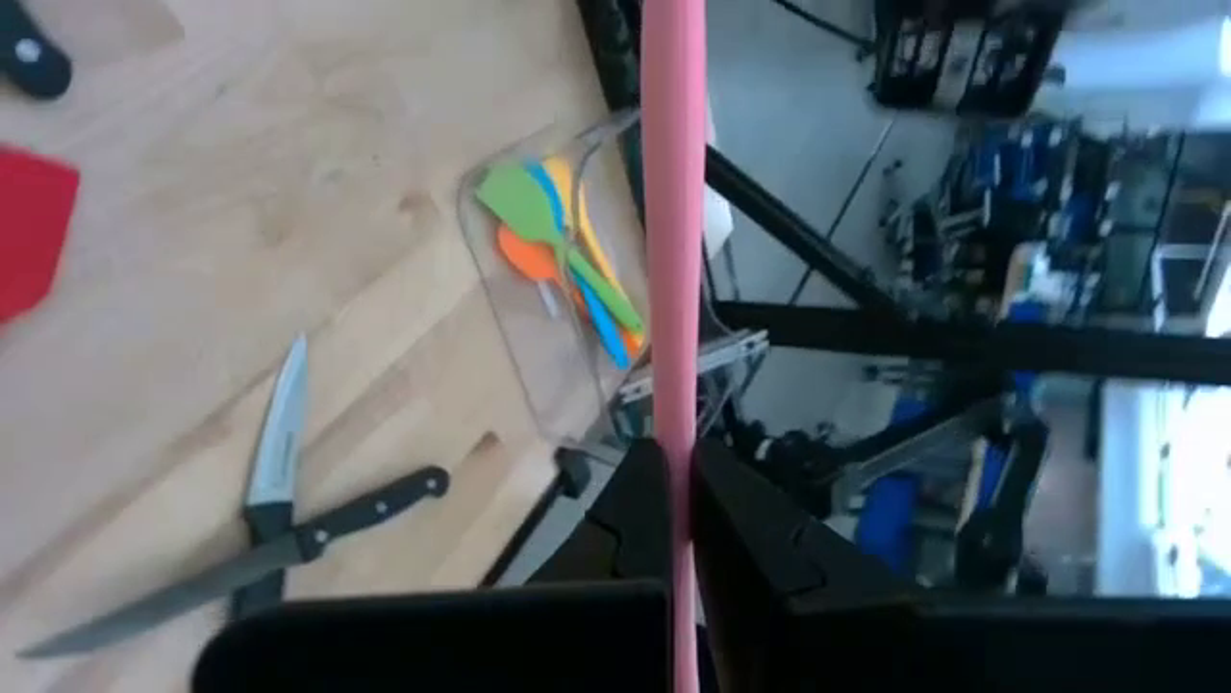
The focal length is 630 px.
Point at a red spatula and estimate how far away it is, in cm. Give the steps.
Position in the image: (35, 179)
Edge pixels: (39, 156), (39, 301)
Span in the image = 301 - 156 = 145 px
Real span ~ 5.4 cm
Depth = focal length * real span / span in the image = 630 * 5.4 / 145 = 23.5 cm
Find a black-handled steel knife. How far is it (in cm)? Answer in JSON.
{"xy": [297, 547], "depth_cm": 32.3}
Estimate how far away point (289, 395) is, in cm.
32.0
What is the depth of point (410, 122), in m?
0.365
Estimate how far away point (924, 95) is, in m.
0.238
